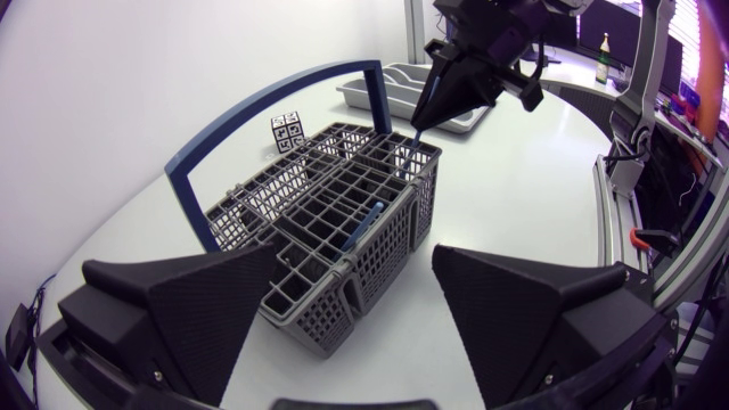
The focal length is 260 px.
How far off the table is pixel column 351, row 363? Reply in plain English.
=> Relative to the table, the height of pixel column 351, row 363 is 0.0in.
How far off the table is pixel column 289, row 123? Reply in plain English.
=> Relative to the table, the height of pixel column 289, row 123 is 2.3in.
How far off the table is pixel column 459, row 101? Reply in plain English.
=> Measured up from the table, pixel column 459, row 101 is at 6.7in.
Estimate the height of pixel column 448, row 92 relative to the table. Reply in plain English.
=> Measured up from the table, pixel column 448, row 92 is at 7.1in.
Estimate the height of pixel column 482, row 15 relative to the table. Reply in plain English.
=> Measured up from the table, pixel column 482, row 15 is at 10.0in.
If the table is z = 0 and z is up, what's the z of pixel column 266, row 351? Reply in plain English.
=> Measured up from the table, pixel column 266, row 351 is at 0.0in.
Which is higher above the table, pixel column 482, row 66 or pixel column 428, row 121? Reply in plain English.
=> The one that's higher is pixel column 482, row 66.
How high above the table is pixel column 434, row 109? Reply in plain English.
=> Relative to the table, the height of pixel column 434, row 109 is 6.4in.
